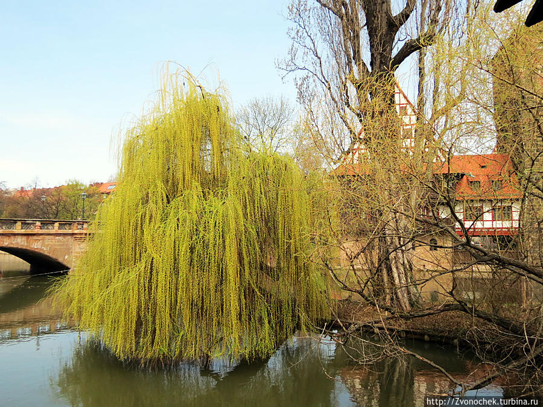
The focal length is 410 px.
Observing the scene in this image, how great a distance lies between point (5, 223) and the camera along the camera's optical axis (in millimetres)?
21969

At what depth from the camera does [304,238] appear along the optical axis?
746cm

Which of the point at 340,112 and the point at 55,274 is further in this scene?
the point at 55,274

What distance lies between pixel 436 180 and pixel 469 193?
67.0 inches

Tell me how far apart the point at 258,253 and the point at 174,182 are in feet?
6.22

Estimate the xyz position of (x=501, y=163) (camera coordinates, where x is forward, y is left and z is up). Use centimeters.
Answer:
(565, -318, 56)

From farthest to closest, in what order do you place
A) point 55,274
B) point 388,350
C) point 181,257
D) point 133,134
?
point 55,274, point 133,134, point 181,257, point 388,350

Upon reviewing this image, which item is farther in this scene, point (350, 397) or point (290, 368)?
point (290, 368)

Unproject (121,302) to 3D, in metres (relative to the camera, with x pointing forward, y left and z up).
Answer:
(6.11, 2.24, -1.48)

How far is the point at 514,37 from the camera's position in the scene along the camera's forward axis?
470 centimetres

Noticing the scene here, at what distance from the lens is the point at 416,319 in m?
9.55

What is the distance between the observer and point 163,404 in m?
6.00

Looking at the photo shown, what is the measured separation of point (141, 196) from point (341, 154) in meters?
3.44

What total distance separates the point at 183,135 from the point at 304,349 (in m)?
4.98

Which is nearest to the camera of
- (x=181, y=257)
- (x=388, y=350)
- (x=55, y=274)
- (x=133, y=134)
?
(x=388, y=350)

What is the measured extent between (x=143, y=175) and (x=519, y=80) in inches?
218

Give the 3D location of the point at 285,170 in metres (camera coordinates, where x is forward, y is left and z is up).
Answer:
(7.29, -0.25, 0.59)

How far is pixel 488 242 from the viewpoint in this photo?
23.8 ft

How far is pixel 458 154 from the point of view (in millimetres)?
6035

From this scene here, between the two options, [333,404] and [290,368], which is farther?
[290,368]

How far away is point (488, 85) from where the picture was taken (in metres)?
5.16

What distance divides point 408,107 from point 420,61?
6.98 feet

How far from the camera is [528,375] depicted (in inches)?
213
